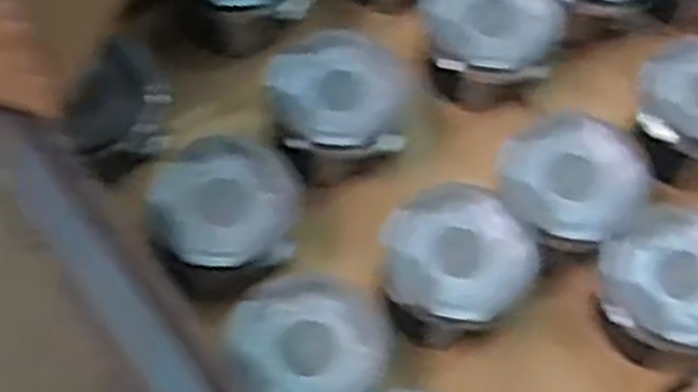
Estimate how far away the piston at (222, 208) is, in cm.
63.2
